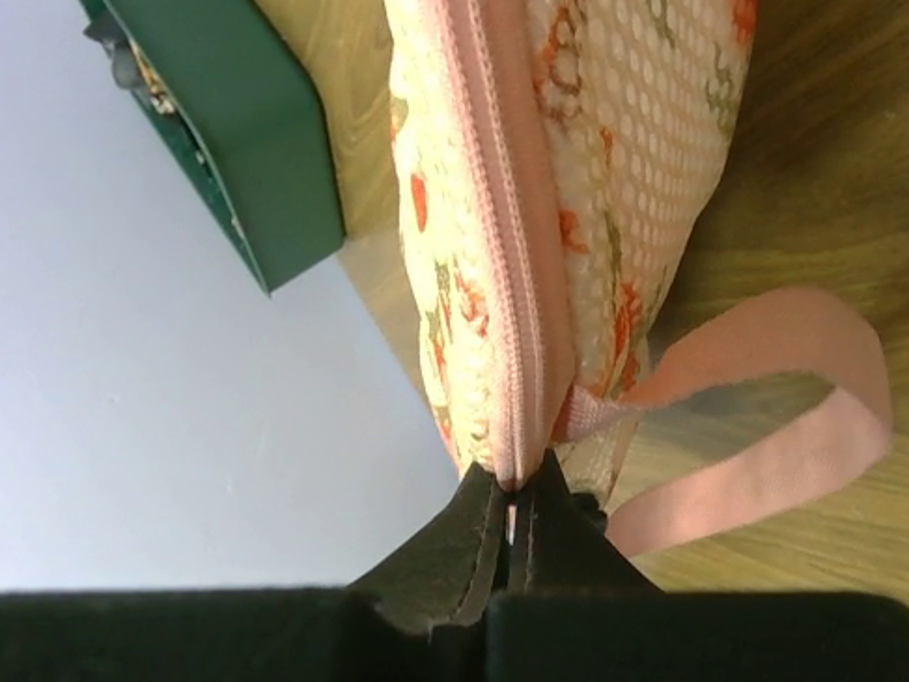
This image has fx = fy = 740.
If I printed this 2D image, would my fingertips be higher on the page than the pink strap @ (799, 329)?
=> No.
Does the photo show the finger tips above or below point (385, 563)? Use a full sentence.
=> In the photo, the finger tips are above point (385, 563).
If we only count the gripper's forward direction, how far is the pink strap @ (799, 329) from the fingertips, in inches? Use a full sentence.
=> Along the gripper's pointing direction, the pink strap @ (799, 329) lies ahead of the fingertips by 2.2 inches.
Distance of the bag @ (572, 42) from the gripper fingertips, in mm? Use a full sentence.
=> From the end effector fingertips to the bag @ (572, 42) it is 80 millimeters.
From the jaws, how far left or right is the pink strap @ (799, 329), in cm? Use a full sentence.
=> The lateral move that lines the hand up with the pink strap @ (799, 329) is 7.5 centimeters right.
